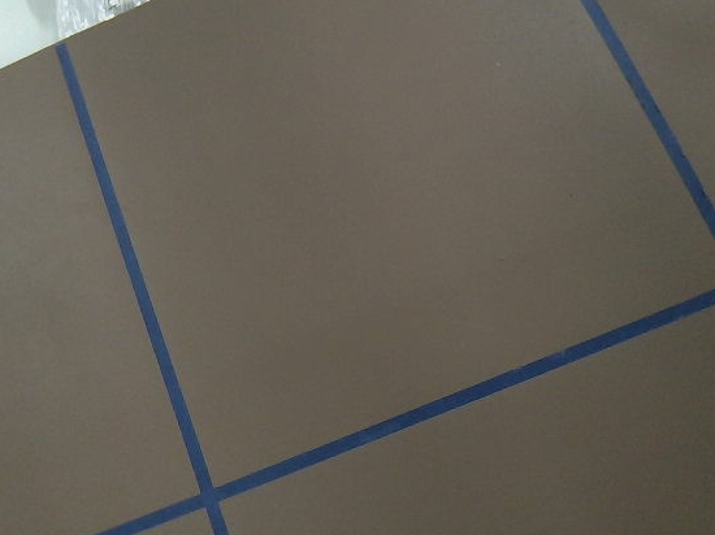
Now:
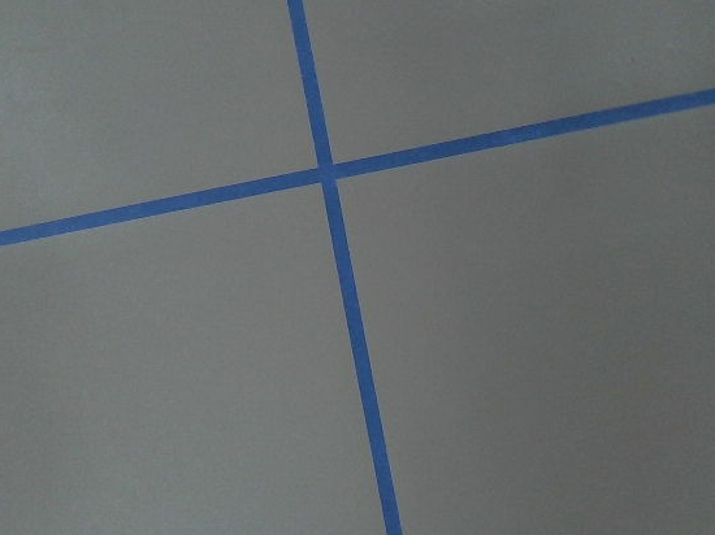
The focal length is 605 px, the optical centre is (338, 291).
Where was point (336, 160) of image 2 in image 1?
[215, 484]
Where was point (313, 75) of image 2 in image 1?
[185, 410]
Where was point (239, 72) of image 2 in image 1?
[121, 417]
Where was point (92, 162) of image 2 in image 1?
[5, 521]
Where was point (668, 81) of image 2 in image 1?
[493, 360]
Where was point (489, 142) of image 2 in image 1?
[347, 444]
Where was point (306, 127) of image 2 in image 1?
[184, 458]
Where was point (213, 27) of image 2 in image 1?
[94, 382]
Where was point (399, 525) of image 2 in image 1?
out of view
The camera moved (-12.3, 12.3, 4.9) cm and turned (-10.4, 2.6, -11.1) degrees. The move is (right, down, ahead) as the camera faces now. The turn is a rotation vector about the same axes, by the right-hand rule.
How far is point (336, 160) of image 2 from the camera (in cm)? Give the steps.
Match in image 1: (215, 484)
Lens distortion: small
Corrected for the turn = (215, 484) rotated by (10.4, -2.6, 11.1) degrees = (168, 342)
Disparity in y = 342 − 160 = 182 px
Pixels from centre = 342 − 291 = 51 px
Depth = (focal length × move down − pixels from centre × move ahead) ÷ disparity = (605 × 12.3 − 51 × 4.9) ÷ 182 = (7441.5 − 249.9) ÷ 182 = 7191.6 ÷ 182 = 39.5 cm
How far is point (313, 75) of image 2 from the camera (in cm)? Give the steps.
Match in image 1: (185, 410)
Lens distortion: small
Corrected for the turn = (185, 410) rotated by (10.4, -2.6, 11.1) degrees = (148, 266)
Disparity in y = 266 − 75 = 191 px
Pixels from centre = 266 − 291 = -25 px
Depth = (focal length × move down − pixels from centre × move ahead) ÷ disparity = (605 × 12.3 − (-25) × 4.9) ÷ 191 = (7441.5 − (-122.5)) ÷ 191 = 7564 ÷ 191 = 39.6 cm
